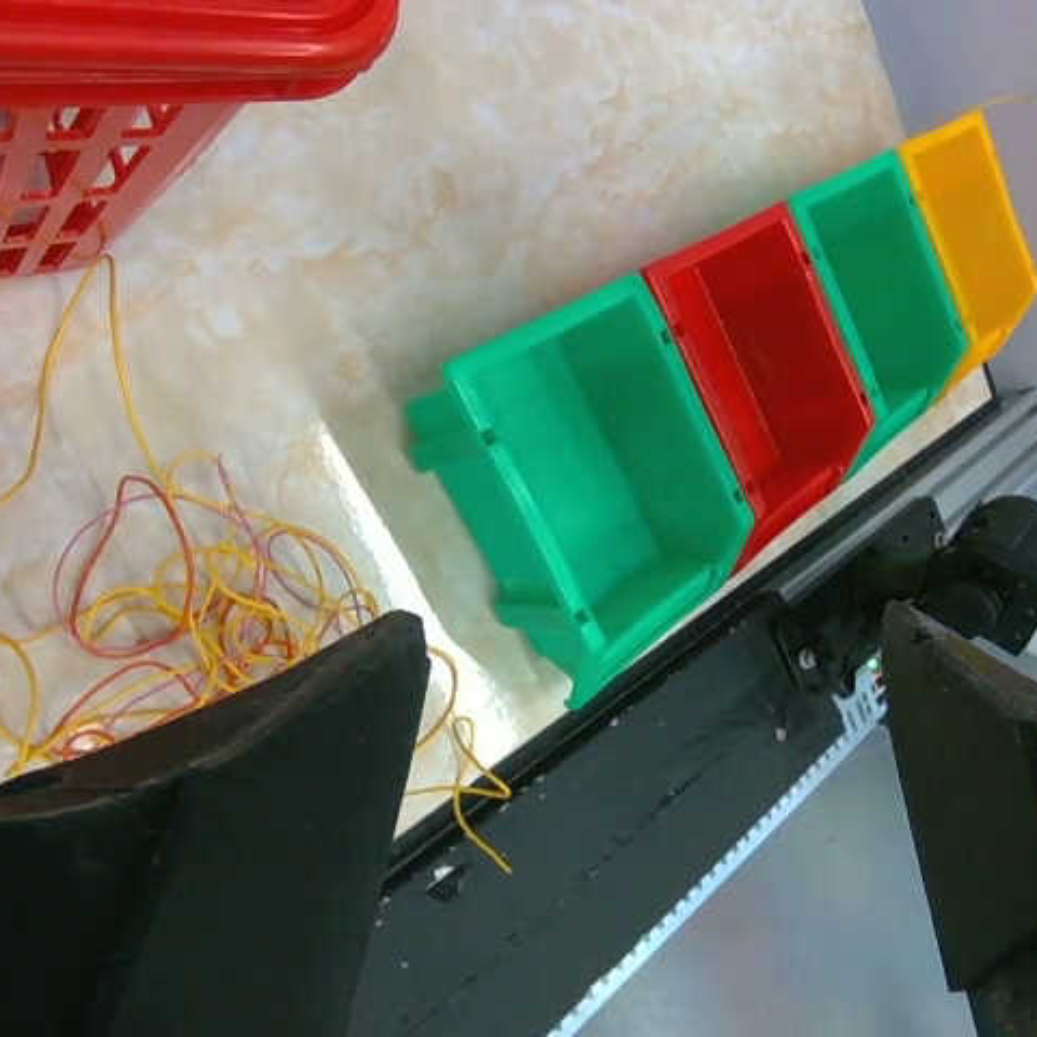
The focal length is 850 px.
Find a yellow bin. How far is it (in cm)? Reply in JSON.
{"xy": [951, 163], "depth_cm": 62.9}
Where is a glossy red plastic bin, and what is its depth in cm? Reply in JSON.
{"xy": [742, 297], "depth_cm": 52.2}
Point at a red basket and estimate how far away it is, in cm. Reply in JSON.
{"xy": [78, 102], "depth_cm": 15.1}
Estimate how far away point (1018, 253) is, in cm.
63.4
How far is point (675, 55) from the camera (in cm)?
54.0
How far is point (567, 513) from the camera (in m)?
0.46
